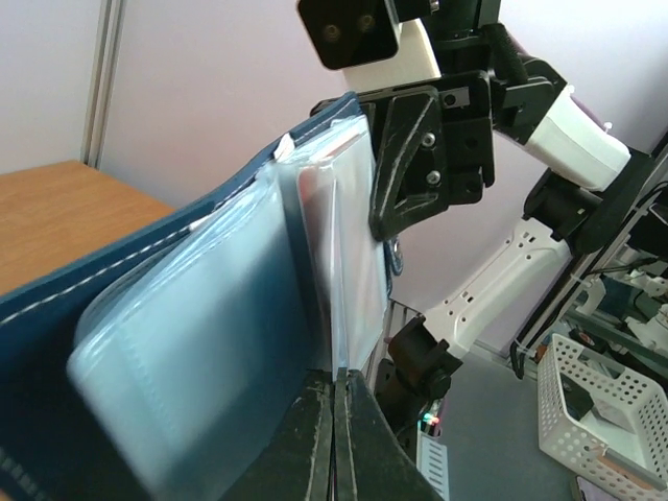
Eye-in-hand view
depth to the surface at column 661, row 295 (metres) = 1.18
the surface at column 288, row 78 depth from viewpoint (metres) = 0.75
the surface at column 525, row 336 camera depth (metres) = 0.82
the surface at column 212, row 66 to the surface at column 525, row 336 dist (metres) = 0.81
dist the surface at column 558, row 101 to the surface at column 661, row 295 (metres) = 1.19
the surface at column 404, row 389 → the surface at column 612, row 114 length (metres) = 0.55
the surface at column 558, row 101 depth from viewpoint (metres) = 0.32
